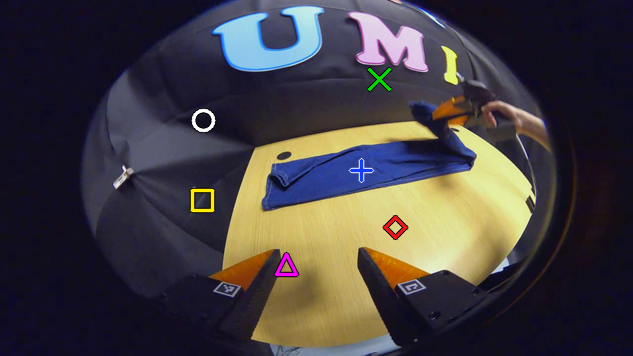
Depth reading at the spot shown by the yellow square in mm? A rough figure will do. 467 mm
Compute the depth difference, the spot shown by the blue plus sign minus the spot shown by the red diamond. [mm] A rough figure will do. 139 mm
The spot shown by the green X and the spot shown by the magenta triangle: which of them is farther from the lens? the spot shown by the green X
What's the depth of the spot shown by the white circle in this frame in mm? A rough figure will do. 389 mm
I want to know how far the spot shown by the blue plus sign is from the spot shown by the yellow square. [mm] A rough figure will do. 553 mm
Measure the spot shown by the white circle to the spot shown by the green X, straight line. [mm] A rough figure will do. 619 mm
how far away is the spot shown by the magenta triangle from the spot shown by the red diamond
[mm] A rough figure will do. 223 mm
